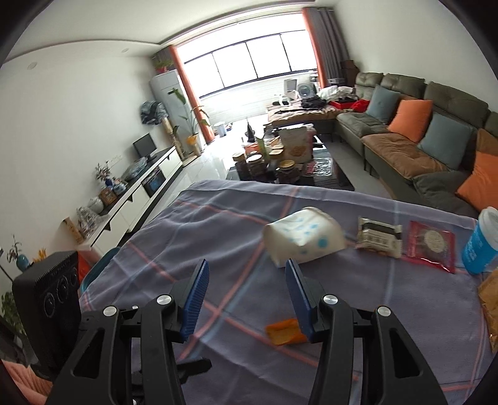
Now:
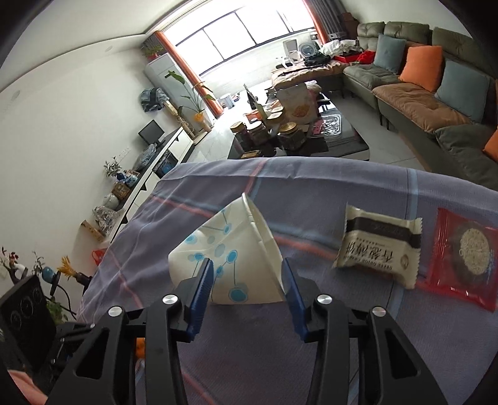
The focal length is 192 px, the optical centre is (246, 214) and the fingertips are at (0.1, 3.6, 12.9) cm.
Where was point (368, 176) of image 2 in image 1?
[370, 203]
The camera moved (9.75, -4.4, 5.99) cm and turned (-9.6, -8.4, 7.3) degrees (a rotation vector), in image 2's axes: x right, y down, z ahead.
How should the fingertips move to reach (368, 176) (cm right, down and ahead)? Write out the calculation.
In image 1: (370, 203)
Lens distortion: too large to triangulate
Estimated depth ≈ 13.4 cm
Right of the camera ≈ 10.2 cm
Down from the camera ≈ -3.1 cm
From the fingertips = (right, down, depth) - fingertips = (10.2, -3.1, 13.4) - (0.1, 3.6, 12.9) = (10.1, -6.7, 0.5) cm
Between the fingers? no
